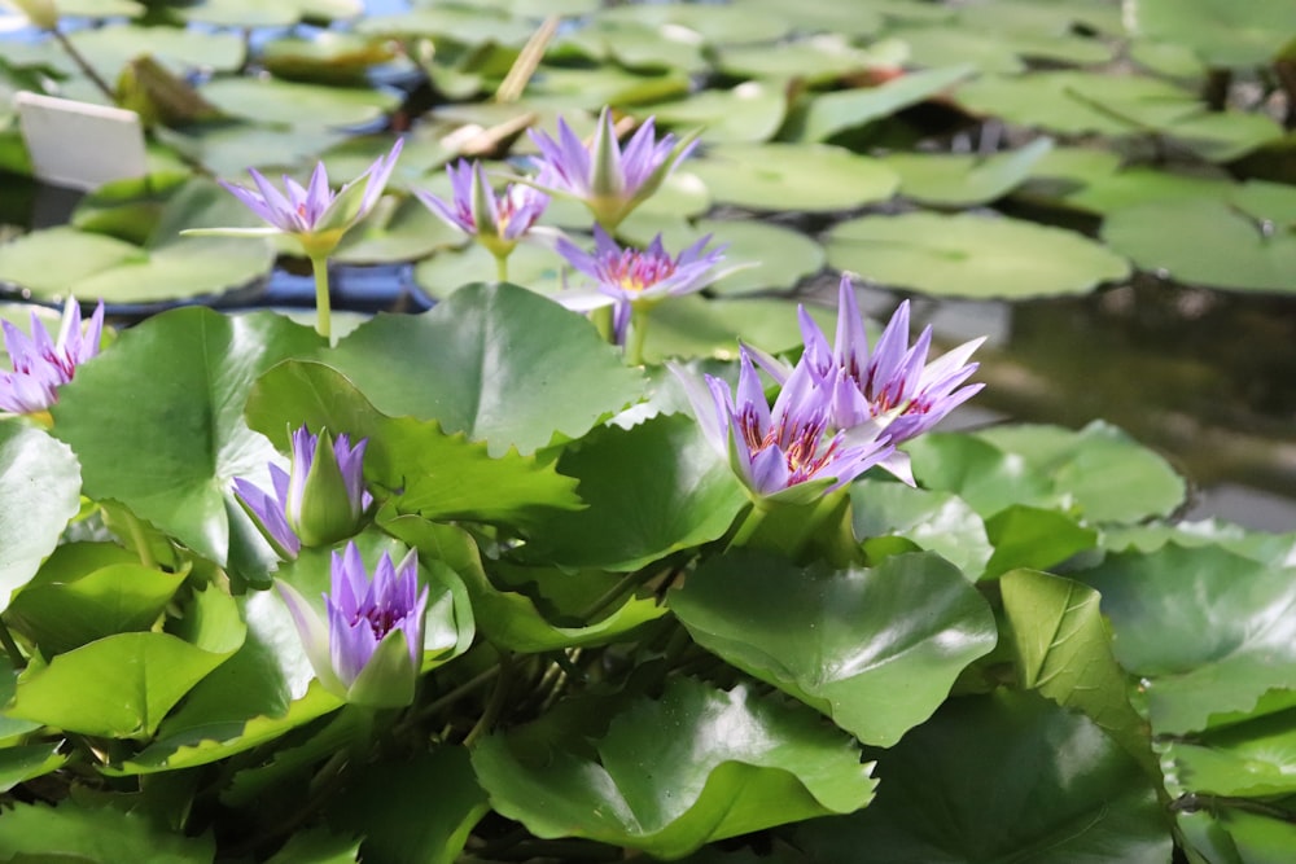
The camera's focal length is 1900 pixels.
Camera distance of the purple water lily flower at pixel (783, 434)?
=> About 1.148m.
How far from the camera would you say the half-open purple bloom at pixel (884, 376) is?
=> About 1.198m.
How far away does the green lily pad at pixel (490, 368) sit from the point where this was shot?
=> About 1.295m.
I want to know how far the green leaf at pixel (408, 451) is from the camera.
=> About 1.137m.
